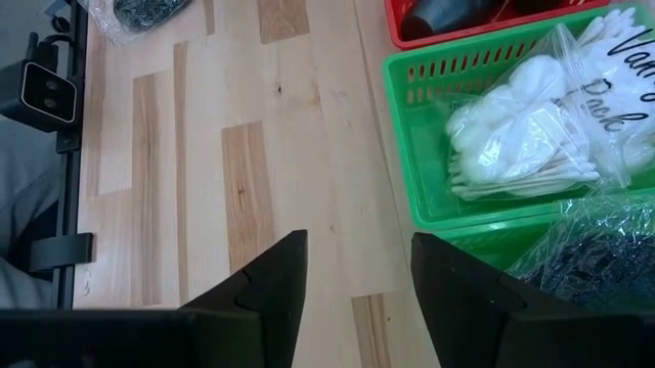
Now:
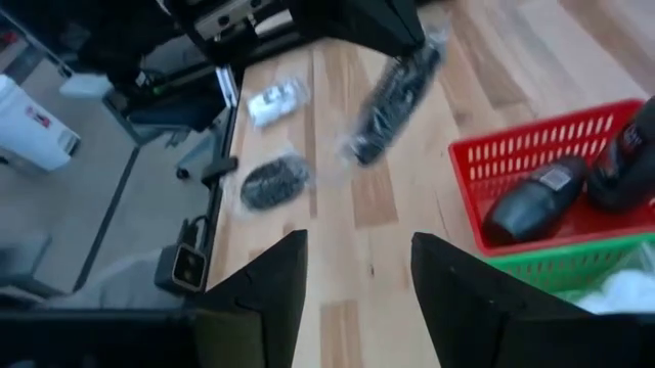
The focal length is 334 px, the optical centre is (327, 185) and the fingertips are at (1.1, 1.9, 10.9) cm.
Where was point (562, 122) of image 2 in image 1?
out of view
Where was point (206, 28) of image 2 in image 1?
out of view
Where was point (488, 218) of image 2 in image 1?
[408, 14]
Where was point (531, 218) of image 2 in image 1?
[454, 13]
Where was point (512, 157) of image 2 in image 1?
out of view
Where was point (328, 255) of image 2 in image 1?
[230, 77]
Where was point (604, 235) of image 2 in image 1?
[526, 20]
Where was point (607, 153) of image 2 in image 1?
out of view
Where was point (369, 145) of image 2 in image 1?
out of view
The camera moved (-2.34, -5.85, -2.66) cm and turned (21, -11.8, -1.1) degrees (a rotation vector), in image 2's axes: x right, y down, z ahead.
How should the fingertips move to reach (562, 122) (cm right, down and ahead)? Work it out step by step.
Match in image 1: out of view, so can't triangulate
Depth ≈ 28.3 cm
Right of the camera ≈ 20.2 cm
Down from the camera ≈ -5.5 cm
Offset = (right, down, depth) - fingertips = (20.2, -5.5, 28.3) - (1.1, 1.9, 10.9) = (19.1, -7.4, 17.4) cm
Between the fingers? no
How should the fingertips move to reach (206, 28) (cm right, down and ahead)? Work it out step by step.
Match in image 1: out of view, so can't triangulate
Depth ≈ 17.8 cm
Right of the camera = (x - centre x) × depth / focal length = (206 - 327) × 17.8 / 334 = -6.4 cm
Down from the camera = (y - centre y) × depth / focal length = (28 - 185) × 17.8 / 334 = -8.4 cm
Offset = (right, down, depth) - fingertips = (-6.4, -8.4, 17.8) - (1.1, 1.9, 10.9) = (-7.5, -10.3, 6.9) cm
Between the fingers? no
